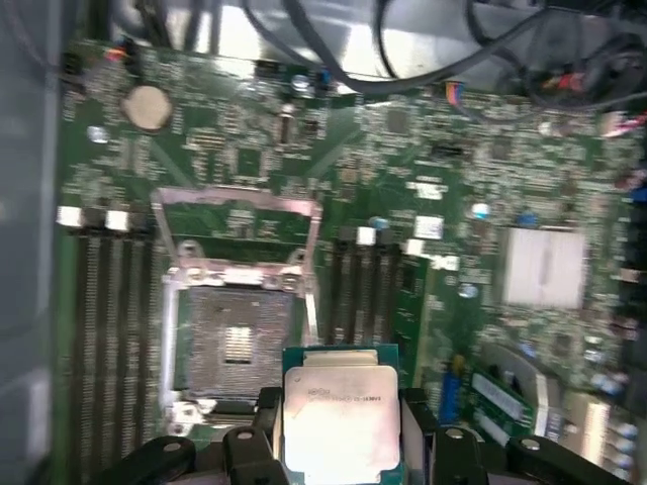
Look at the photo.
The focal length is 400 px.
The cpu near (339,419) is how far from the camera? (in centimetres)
Approx. 14.5 centimeters

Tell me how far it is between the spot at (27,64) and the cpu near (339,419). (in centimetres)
Approx. 18.9 centimeters

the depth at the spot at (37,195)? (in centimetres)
Approx. 17.9 centimeters

